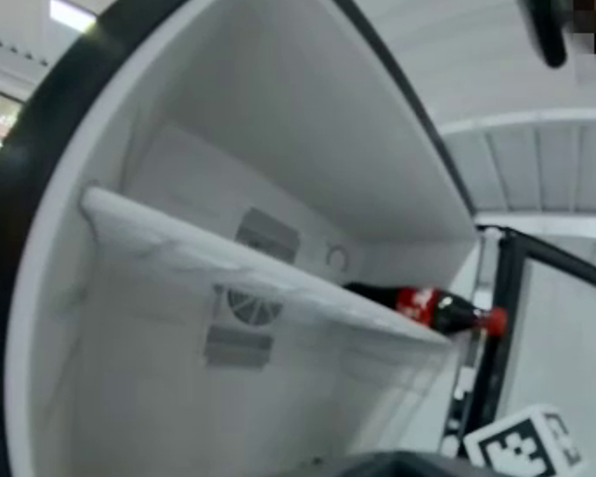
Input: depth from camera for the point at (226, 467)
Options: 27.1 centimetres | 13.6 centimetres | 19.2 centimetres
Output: 27.1 centimetres
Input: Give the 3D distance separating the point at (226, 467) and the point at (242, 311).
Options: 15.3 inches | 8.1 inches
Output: 8.1 inches
